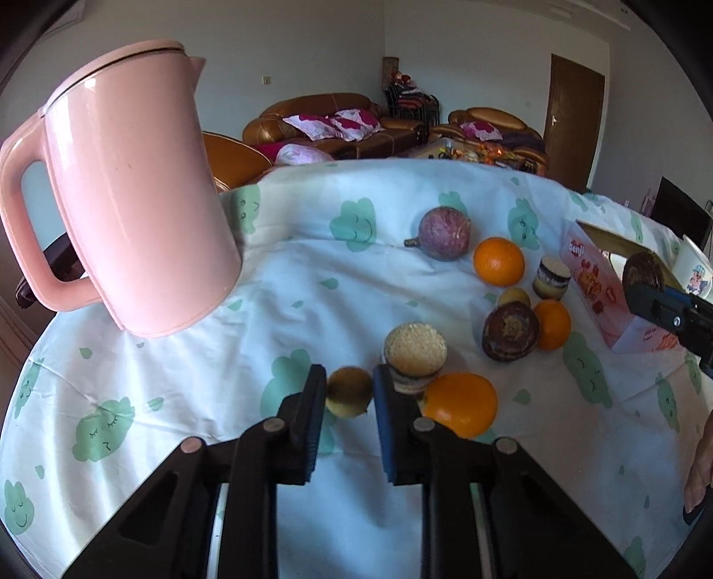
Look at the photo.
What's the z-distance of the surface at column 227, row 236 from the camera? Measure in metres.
About 0.221 m
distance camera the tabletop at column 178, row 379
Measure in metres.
About 0.155 m
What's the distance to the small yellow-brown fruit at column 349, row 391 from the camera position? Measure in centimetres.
About 11.7 cm
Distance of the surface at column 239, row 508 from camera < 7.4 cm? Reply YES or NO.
YES
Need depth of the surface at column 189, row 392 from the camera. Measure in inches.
About 5.8 in
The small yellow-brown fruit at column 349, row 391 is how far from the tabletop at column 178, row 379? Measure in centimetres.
About 12.2 cm
